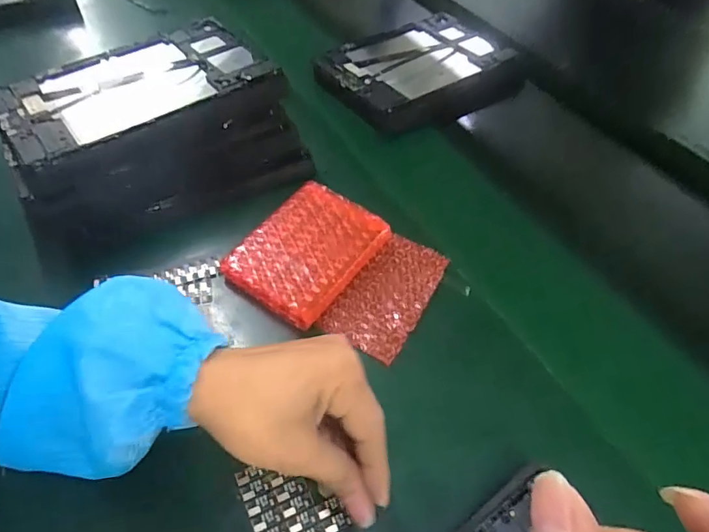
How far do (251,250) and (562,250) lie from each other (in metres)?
0.499

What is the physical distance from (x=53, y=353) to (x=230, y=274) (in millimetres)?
174

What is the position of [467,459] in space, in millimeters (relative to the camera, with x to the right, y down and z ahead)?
(73, 127, 314)

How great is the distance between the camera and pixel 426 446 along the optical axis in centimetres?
32.1

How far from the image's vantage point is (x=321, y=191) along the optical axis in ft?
1.409

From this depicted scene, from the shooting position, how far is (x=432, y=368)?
0.354 metres

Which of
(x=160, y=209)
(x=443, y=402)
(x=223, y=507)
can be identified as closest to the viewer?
(x=223, y=507)

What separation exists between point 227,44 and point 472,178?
0.354 metres

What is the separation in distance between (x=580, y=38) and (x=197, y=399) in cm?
106.8

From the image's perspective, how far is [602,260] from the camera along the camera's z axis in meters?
0.698

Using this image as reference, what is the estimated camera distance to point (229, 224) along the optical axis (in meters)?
0.459

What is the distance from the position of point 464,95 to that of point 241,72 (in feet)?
0.958

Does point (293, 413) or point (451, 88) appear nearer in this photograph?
point (293, 413)

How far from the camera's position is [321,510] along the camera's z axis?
29.5cm

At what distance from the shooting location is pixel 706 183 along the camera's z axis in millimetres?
636

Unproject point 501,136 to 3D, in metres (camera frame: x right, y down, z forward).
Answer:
(0.187, -0.167, 0.630)

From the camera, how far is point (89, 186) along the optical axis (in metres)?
0.384

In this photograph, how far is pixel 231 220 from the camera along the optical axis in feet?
1.506

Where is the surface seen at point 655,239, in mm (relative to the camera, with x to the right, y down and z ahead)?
(404, -35, 674)

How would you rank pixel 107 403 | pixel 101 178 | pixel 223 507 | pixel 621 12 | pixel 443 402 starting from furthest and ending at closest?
1. pixel 621 12
2. pixel 101 178
3. pixel 443 402
4. pixel 223 507
5. pixel 107 403

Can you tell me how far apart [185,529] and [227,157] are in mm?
305

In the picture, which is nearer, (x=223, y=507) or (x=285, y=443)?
(x=285, y=443)

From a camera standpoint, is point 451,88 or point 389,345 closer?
point 389,345
